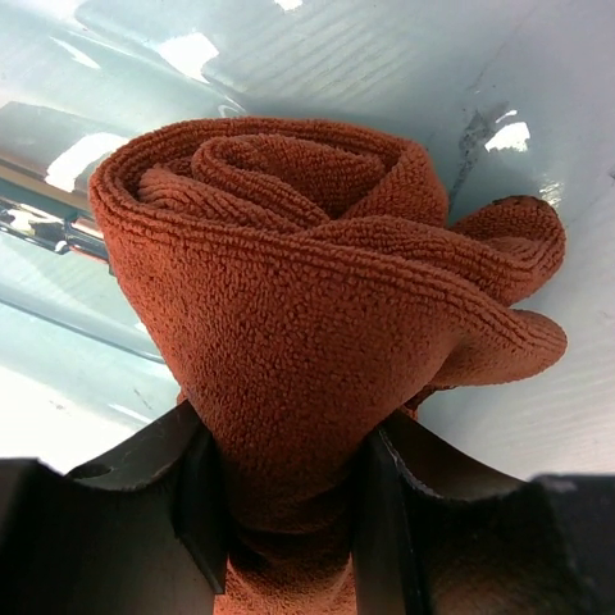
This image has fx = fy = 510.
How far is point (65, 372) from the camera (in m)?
0.200
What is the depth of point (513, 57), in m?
0.115
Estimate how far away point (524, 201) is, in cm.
12.4
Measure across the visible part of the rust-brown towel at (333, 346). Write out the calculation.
Physical span ≈ 8.2 cm
Edge pixels: (184, 393), (543, 282)
Apparent span = √((543 - 184)² + (393 - 282)²) = 376 px
